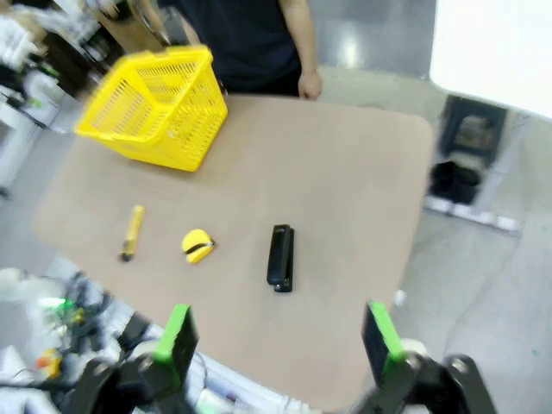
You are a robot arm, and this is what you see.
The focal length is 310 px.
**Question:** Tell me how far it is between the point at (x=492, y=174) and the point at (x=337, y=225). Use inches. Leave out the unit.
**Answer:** 30.8

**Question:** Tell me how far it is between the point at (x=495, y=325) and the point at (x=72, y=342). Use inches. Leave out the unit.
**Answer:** 66.0

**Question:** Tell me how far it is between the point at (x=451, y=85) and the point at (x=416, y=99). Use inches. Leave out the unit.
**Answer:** 47.7

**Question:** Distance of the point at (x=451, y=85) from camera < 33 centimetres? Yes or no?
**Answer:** No

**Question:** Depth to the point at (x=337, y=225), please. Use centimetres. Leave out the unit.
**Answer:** 56.3

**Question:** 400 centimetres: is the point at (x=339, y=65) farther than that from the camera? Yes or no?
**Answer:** No

